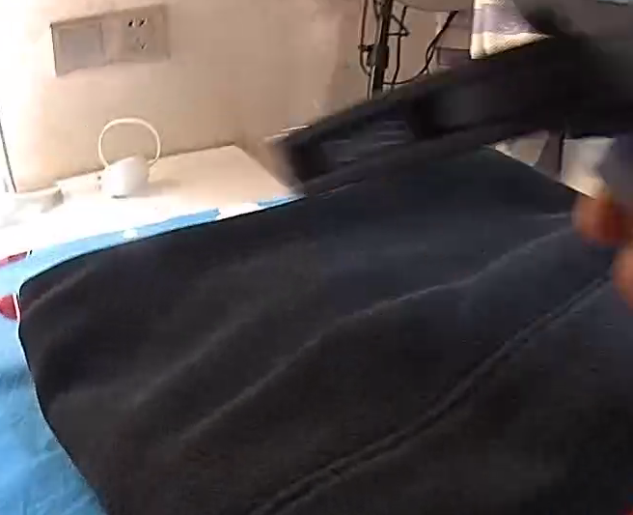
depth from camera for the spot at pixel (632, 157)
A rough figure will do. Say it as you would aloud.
eleven centimetres
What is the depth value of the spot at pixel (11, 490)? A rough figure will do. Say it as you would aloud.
twenty-four centimetres
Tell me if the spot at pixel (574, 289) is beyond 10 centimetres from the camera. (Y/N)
Y
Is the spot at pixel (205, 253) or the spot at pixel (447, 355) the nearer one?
the spot at pixel (447, 355)
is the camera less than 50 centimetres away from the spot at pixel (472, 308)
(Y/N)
Y
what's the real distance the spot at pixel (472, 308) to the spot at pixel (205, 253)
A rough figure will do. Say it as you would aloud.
fifteen centimetres
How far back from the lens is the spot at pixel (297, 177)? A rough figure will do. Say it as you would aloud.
sixteen centimetres
